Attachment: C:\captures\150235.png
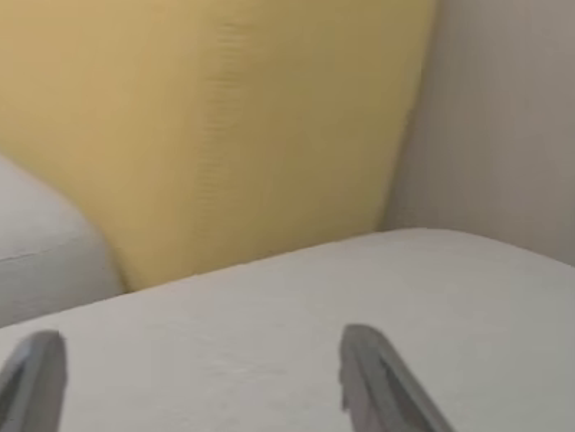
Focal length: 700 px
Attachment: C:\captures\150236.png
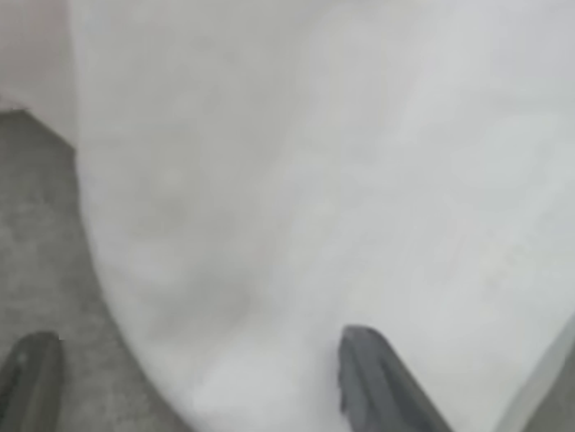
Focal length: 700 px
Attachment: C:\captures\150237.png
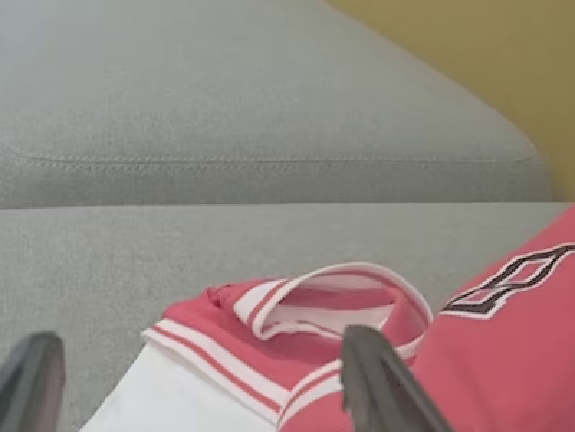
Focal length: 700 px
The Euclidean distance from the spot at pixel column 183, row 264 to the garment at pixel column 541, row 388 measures 18.7 centimeters.
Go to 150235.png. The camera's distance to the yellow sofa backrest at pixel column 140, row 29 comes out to 62.0 centimeters.
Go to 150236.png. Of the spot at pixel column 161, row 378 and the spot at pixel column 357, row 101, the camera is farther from the spot at pixel column 357, row 101.
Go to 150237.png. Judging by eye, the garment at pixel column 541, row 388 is 21.8 centimeters from the camera.
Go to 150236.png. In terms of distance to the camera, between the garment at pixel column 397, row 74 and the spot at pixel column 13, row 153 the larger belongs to the garment at pixel column 397, row 74.
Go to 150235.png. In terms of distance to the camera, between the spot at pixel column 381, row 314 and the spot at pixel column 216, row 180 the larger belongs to the spot at pixel column 216, row 180.
